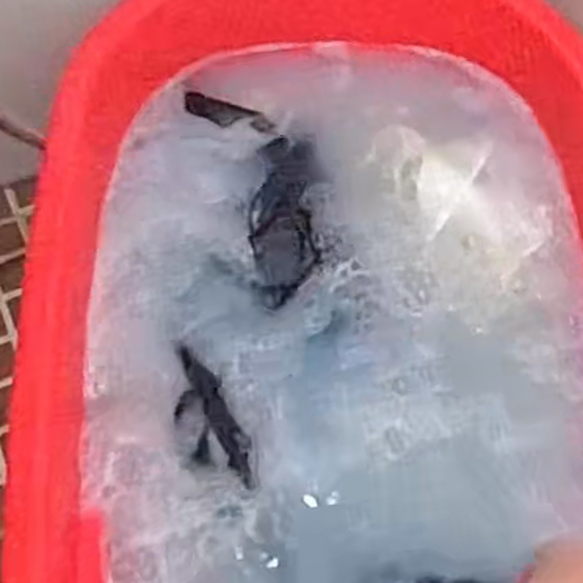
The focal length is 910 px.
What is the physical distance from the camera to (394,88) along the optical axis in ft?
2.798

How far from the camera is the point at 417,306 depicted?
75.3cm

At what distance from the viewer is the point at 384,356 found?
732mm

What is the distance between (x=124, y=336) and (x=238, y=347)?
9.0cm

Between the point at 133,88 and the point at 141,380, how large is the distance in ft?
0.869

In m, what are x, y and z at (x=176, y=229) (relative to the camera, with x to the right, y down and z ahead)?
(-0.097, -0.054, 0.788)

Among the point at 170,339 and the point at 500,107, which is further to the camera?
the point at 500,107

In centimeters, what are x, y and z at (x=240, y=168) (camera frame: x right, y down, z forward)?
(-4.6, -11.2, 82.4)

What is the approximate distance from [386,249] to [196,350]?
17.8 cm

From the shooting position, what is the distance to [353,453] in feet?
2.287

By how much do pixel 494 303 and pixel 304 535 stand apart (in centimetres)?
23.7

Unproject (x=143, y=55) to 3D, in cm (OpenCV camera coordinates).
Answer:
(-13.4, -21.3, 81.5)

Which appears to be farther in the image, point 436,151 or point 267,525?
point 436,151

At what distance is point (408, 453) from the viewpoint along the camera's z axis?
696 millimetres

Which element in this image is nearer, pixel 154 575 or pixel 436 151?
pixel 154 575

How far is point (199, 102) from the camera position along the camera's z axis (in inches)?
33.41

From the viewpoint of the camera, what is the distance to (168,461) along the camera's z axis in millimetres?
706

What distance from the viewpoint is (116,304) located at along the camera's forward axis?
29.61 inches

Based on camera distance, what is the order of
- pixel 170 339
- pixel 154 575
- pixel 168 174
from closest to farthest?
pixel 154 575, pixel 170 339, pixel 168 174

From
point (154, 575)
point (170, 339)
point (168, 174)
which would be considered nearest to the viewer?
point (154, 575)

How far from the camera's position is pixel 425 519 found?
67.9 cm

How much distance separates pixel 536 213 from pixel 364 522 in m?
0.305

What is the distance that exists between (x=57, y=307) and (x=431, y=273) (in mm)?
299
